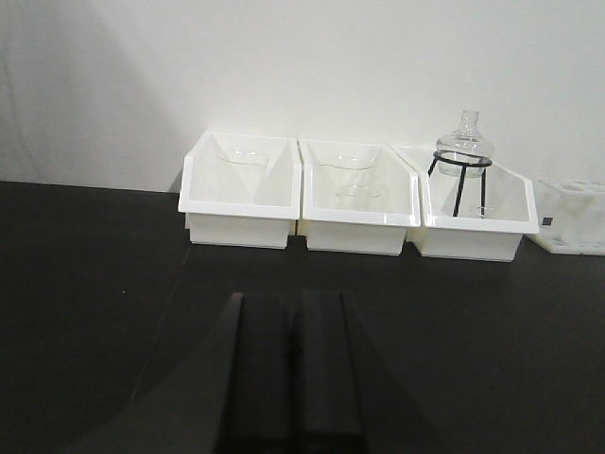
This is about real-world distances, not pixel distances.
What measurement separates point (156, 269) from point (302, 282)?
169 millimetres

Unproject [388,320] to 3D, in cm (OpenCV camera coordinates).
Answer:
(10.3, 11.4, 47.9)

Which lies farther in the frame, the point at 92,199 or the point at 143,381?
the point at 92,199

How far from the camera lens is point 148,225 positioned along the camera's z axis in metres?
0.66

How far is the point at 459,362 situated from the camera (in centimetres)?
42.4

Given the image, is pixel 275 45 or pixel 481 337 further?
pixel 275 45

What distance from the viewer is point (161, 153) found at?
77.7cm

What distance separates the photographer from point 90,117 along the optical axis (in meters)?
0.75

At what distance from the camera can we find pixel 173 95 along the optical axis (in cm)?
74.2

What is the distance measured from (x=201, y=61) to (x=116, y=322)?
440 millimetres

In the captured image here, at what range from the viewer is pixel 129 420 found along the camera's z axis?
67mm

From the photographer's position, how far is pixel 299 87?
2.444 ft

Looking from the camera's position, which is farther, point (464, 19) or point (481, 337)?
point (464, 19)

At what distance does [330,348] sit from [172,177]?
2.417ft

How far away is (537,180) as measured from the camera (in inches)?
32.49

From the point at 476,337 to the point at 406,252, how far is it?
195 millimetres

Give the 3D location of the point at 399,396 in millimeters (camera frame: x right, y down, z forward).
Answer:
(19, 31, 79)

